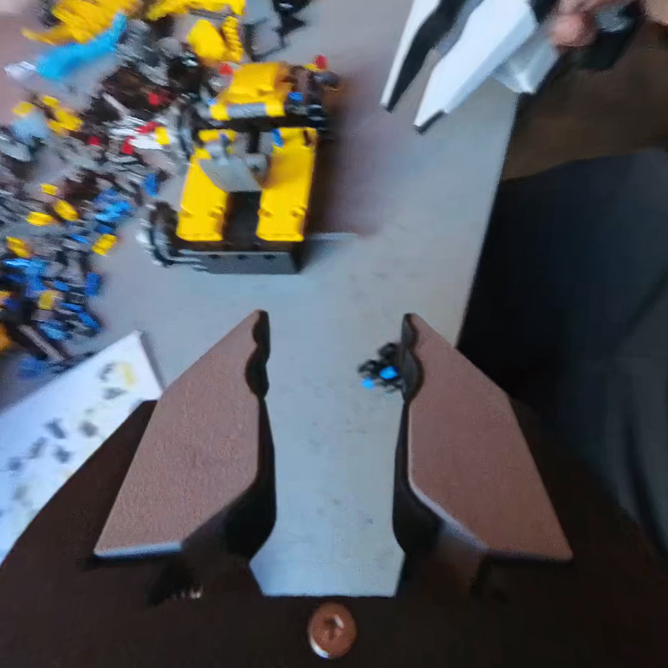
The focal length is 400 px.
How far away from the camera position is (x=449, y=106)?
20.9 centimetres

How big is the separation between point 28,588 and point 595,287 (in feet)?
1.172

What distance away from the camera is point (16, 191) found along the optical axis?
30.8 centimetres

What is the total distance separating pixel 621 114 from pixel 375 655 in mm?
1333

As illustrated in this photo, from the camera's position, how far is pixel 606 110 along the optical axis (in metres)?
1.026

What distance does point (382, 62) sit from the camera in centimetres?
29.3

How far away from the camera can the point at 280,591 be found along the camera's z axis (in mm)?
179

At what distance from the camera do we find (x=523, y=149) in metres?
1.042

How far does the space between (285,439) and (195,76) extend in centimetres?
27.5

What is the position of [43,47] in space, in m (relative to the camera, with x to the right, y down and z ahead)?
(-0.279, -0.274, 0.400)

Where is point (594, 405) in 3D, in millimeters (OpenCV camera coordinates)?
(180, 50, 269)

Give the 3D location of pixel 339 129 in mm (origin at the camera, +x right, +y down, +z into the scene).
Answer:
(4, -138, 278)

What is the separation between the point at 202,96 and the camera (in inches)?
12.37

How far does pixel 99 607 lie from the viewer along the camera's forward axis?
5.4 centimetres

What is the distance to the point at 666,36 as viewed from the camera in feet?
3.495
